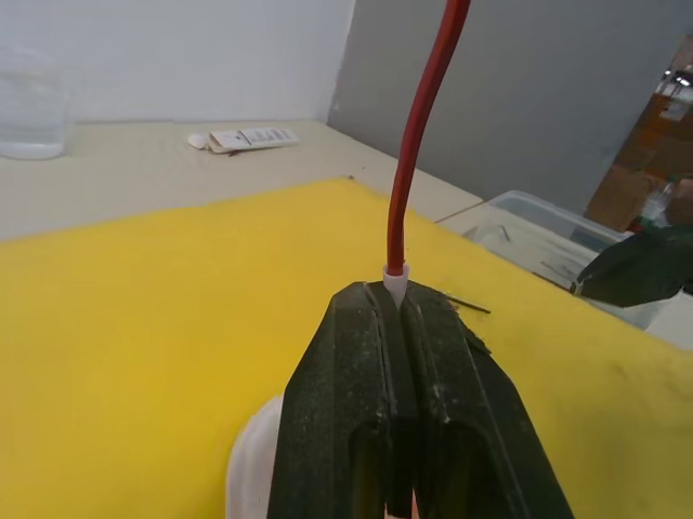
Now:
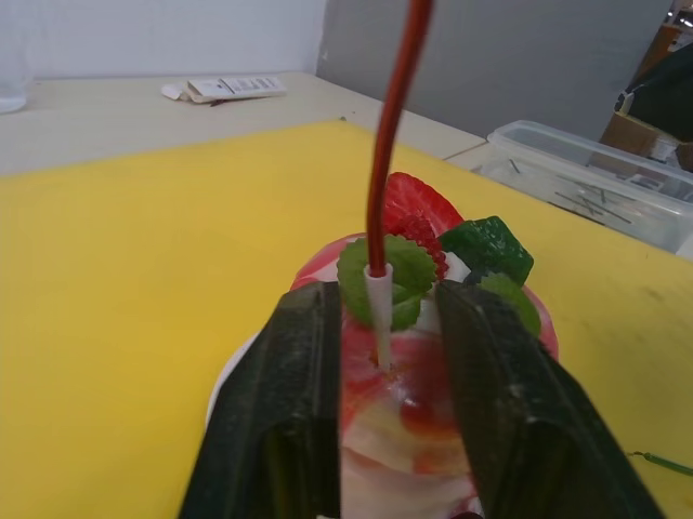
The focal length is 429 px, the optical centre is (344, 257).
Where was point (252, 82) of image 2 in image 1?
[268, 133]
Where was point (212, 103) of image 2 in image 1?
[230, 153]
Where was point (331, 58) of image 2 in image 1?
[343, 110]
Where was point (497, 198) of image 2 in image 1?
[486, 266]
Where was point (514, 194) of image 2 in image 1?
[503, 262]
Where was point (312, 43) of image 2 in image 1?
[325, 95]
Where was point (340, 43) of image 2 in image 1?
[352, 98]
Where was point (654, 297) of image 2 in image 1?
[619, 373]
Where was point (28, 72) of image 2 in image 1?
[71, 124]
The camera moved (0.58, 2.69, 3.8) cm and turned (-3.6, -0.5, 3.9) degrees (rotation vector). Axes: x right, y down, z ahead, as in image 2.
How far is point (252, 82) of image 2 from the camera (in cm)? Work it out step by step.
In image 1: (268, 133)
Lens distortion: small
Without the rotation = (268, 133) rotated by (3.6, 0.5, -3.9) degrees = (261, 109)
Shift in y = 109 - 82 = 27 px
Pixels from centre = 109 - 257 = -148 px
Depth = (focal length · move down - pixels from centre · move ahead) / shift = (429 · 2.69 - (-148) · 3.8) / 27 = (1154.01 - (-562.4)) / 27 = 1716.41 / 27 = 63.6 cm
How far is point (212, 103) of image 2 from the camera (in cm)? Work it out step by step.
In image 1: (230, 153)
Lens distortion: small
Without the rotation = (230, 153) rotated by (3.6, 0.5, -3.9) degrees = (224, 132)
Shift in y = 132 - 103 = 29 px
Pixels from centre = 132 - 257 = -125 px
Depth = (focal length · move down - pixels from centre · move ahead) / shift = (429 · 2.69 - (-125) · 3.8) / 29 = (1154.01 - (-475)) / 29 = 1629.01 / 29 = 56.2 cm
